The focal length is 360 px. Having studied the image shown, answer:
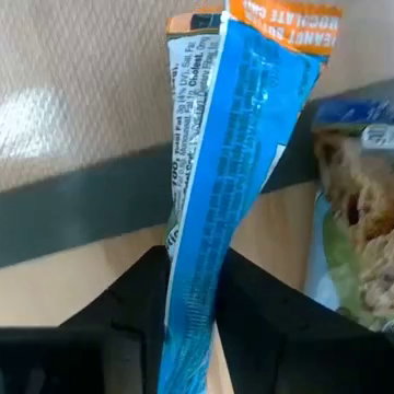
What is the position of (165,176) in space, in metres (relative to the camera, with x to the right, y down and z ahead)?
(-0.011, -0.007, 0.119)

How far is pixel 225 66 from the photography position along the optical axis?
0.080 metres

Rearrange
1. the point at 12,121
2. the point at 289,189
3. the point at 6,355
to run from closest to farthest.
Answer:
1. the point at 6,355
2. the point at 12,121
3. the point at 289,189

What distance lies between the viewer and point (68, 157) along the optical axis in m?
0.112

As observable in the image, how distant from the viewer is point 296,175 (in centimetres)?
12.7

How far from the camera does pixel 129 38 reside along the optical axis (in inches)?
4.25

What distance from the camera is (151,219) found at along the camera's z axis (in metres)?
0.122

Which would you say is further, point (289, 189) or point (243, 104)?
point (289, 189)

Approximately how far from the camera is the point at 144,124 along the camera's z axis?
0.115m

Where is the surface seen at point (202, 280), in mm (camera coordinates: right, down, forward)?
(1, 21, 90)

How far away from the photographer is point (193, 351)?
96 millimetres

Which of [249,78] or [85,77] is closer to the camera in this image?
[249,78]

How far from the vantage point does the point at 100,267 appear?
0.405ft

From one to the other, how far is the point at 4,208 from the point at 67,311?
0.044 metres

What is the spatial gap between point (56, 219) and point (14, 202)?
1.5 centimetres

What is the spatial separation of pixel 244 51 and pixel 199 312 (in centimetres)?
6.4

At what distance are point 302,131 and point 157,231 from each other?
6.0 centimetres
